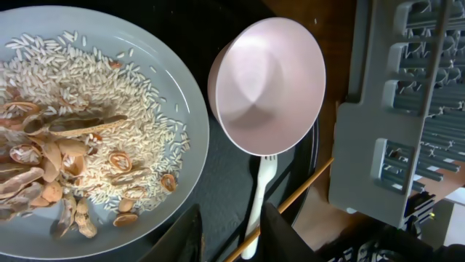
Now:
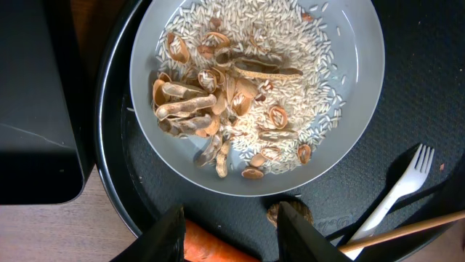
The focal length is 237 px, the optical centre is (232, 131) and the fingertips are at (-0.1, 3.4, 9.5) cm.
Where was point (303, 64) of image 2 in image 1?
[129, 107]
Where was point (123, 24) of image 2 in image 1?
out of view
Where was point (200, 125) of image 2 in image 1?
[33, 196]
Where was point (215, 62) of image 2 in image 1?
[25, 133]
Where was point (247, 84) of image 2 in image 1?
[70, 143]
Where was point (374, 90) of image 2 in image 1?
[201, 110]
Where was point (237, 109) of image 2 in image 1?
[72, 169]
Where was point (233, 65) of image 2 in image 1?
[48, 130]
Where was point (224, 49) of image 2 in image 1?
[33, 117]
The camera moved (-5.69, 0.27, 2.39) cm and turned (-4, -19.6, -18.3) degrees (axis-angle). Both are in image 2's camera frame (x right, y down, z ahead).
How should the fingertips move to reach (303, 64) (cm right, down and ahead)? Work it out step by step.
In image 1: (129, 107)
Lens distortion: small
Corrected for the turn = (129, 107) rotated by (4, 19.6, 18.3) degrees = (228, 76)
Disparity in x = 228 − 303 = -75 px
Pixels from centre = 228 − 232 = -4 px
Depth = (focal length × move right − pixels from centre × move ahead) ÷ disparity = (237 × (-5.69) − (-4) × 2.39) ÷ (-75) = (-1348.53 − (-9.56)) ÷ (-75) = -1338.97 ÷ (-75) = 17.9 cm
Right of the camera = (x − centre x) × depth ÷ focal length = (303 − 232) × 17.9 ÷ 237 = 5.4 cm
Down from the camera = (y − centre y) × depth ÷ focal length = (64 − 131) × 17.9 ÷ 237 = -5.1 cm
Offset = (right, down, depth) − fingertips = (5.4, -5.1, 17.9) − (-0.1, 3.4, 9.5) = (5.5, -8.5, 8.4) cm
Between the fingers? no
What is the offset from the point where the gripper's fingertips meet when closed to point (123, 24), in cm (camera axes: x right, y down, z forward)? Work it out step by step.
In image 1: out of view, so can't triangulate
Depth ≈ 16.0 cm
Right of the camera ≈ -7.5 cm
Down from the camera ≈ -7.3 cm
Offset = (right, down, depth) − fingertips = (-7.5, -7.3, 16.0) − (-0.1, 3.4, 9.5) = (-7.4, -10.7, 6.5) cm
Between the fingers? no
